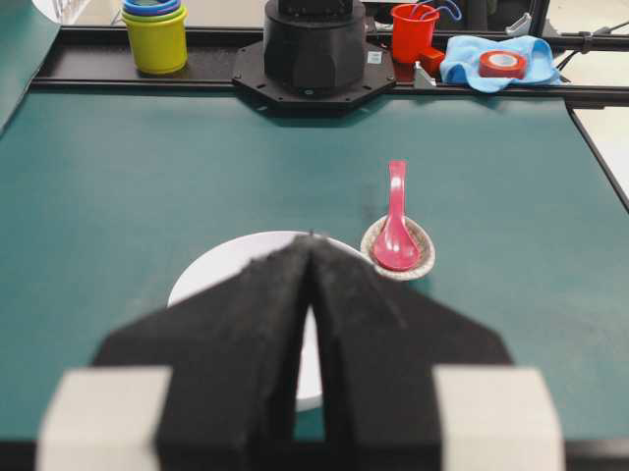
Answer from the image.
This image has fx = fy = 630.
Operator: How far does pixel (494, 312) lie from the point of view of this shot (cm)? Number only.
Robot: 51.9
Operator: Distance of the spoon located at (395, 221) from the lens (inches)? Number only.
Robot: 21.9
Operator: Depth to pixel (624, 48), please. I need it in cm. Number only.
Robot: 103.5
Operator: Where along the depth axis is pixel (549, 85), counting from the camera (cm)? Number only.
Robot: 86.4
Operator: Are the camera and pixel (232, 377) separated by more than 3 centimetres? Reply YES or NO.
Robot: YES.
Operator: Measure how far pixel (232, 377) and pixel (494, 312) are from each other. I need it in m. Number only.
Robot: 0.489
